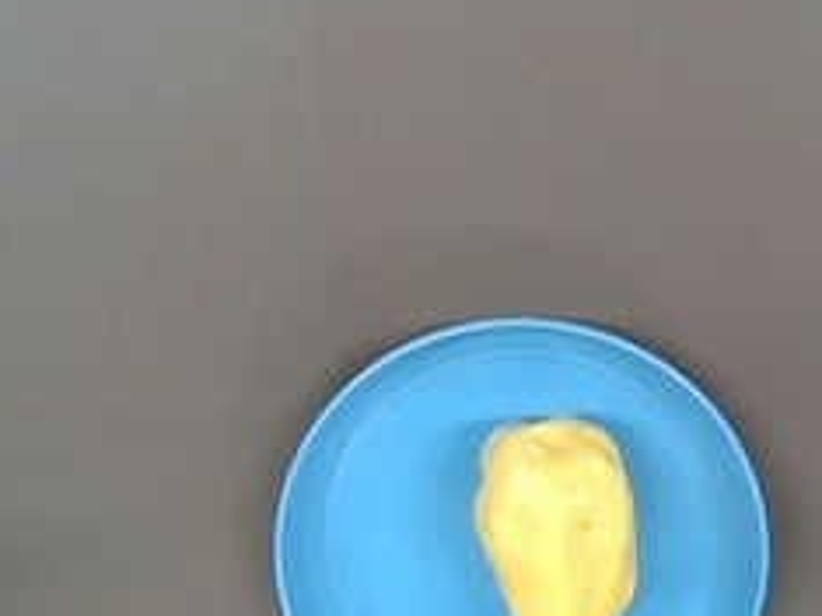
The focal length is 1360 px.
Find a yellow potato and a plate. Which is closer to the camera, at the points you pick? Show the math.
Yellow potato: pixel (557, 519), depth ≈ 50.3 cm
Plate: pixel (393, 607), depth ≈ 56.4 cm
Comparison: 50.3 < 56.4
Closer: yellow potato
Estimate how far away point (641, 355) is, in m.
0.522
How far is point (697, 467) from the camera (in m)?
0.541
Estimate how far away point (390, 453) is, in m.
0.551
